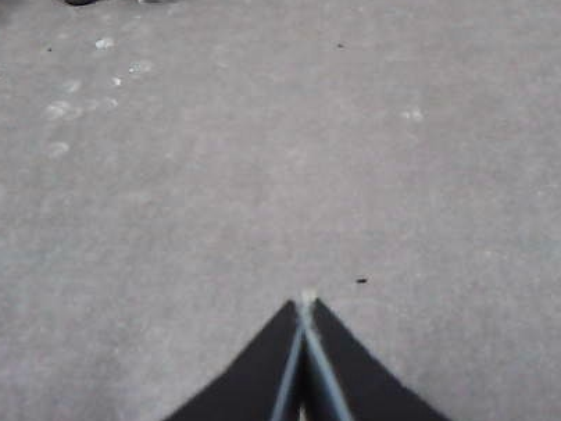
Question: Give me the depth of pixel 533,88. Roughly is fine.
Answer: ~43 cm

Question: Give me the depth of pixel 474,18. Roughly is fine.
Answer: ~51 cm

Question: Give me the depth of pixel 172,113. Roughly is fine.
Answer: ~42 cm

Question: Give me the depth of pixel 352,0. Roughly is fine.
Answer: ~55 cm

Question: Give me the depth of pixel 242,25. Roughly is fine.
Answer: ~51 cm

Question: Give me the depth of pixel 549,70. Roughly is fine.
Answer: ~45 cm

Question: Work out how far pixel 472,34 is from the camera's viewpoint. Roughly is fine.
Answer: ~49 cm

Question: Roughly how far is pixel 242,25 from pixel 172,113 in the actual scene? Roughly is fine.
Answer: ~14 cm

